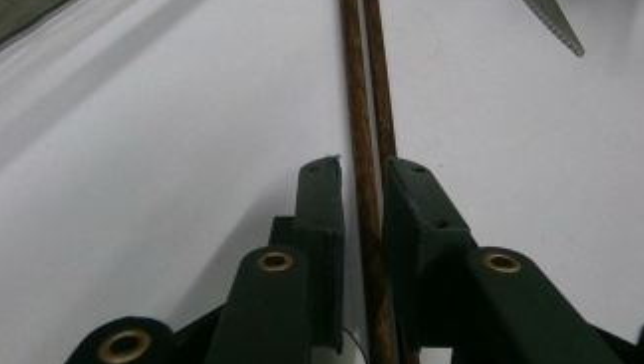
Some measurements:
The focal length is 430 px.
Input: Estimate the real-world distance between the point at 199,249 and the point at 621,251. (in cm) Roughly is fine.
Output: 13
Input: Guess how far the point at 338,108 is from the lens. (in cm) Roughly is fine.
Output: 14
Input: Please tell me the depth of the point at 625,134 as seen from the camera. (in cm) Roughly is fine.
Output: 16
Input: For this image, determine the depth of the point at 354,118. (in cm) Roughly is fine.
Output: 14
Input: What's the range from the camera to the point at 621,251 (cm)? Roughly is fine.
Output: 13
Input: depth of the point at 163,307
(in cm) Roughly is fine.
Output: 10
Input: Straight-line distance, the point at 625,134 to the point at 354,118 (cm)? Roughly is fine.
Output: 10
